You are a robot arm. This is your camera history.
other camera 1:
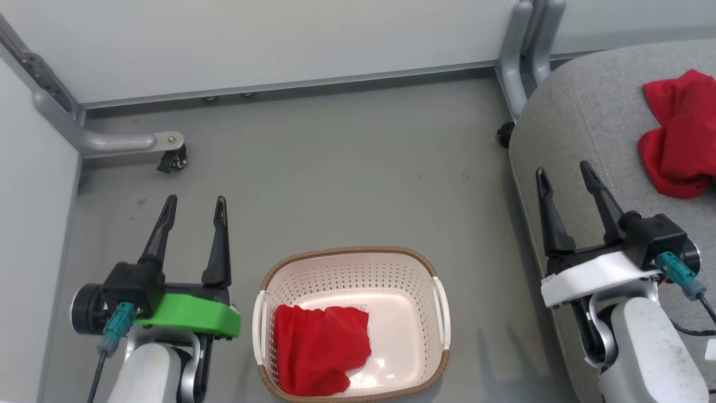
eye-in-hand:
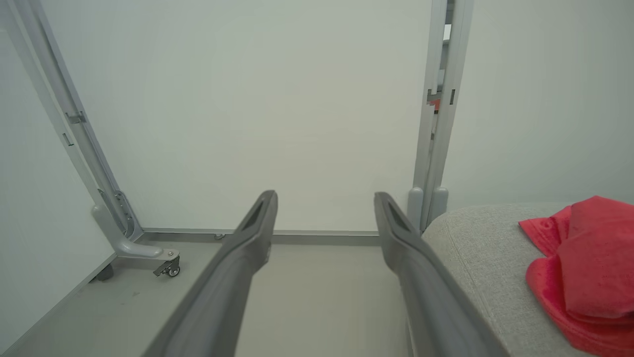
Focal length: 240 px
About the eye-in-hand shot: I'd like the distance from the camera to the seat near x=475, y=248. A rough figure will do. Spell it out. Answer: Three hundred twenty-one millimetres
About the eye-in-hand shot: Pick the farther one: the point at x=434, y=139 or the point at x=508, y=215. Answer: The point at x=434, y=139
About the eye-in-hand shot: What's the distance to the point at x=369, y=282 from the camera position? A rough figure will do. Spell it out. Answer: Six hundred sixty-five millimetres
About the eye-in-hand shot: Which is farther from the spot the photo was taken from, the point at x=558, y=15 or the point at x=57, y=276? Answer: The point at x=57, y=276
